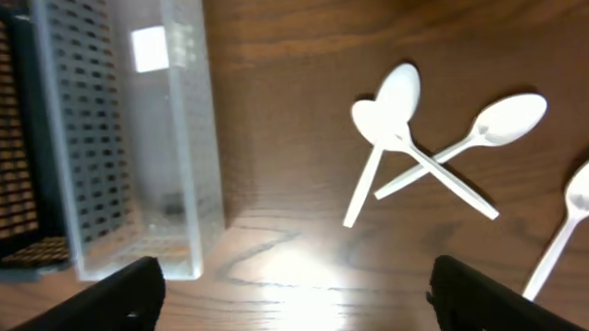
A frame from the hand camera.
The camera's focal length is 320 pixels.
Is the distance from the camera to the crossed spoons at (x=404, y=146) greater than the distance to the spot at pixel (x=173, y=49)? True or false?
true
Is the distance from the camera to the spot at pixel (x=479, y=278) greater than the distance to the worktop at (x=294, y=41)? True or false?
false
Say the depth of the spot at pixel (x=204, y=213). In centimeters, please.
30 centimeters
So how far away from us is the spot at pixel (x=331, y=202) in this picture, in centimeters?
33 centimeters
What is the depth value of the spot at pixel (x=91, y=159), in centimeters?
30 centimeters
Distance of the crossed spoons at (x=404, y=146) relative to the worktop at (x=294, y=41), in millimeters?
153 millimeters
